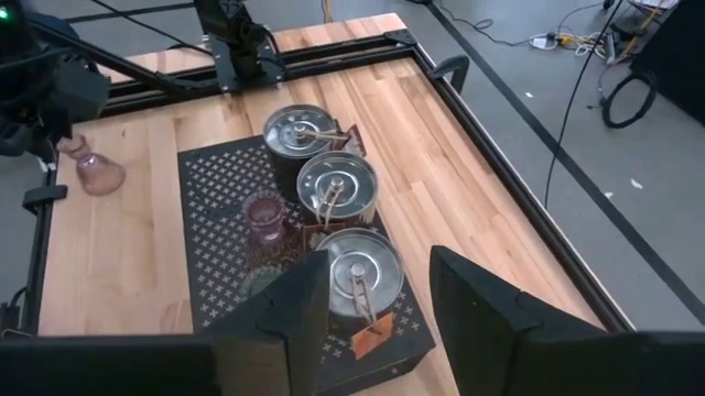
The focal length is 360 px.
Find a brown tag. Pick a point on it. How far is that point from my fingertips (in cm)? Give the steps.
Where the fingertips would meet: at (384, 260), depth ≈ 10.9 cm
Brown tag: at (376, 334), depth ≈ 28.2 cm
Forward = object depth − fingertip depth = 28.2 − 10.9 = 17.3 cm
Right of the fingertips ≈ 1.0 cm
Down from the fingertips ≈ 8.9 cm
Total distance = √(forward² + right² + down²) = √(17.3² + 1.0² + 8.9²) = 19.5 cm
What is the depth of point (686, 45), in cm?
187.4
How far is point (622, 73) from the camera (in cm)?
219.4
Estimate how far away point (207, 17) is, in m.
0.615
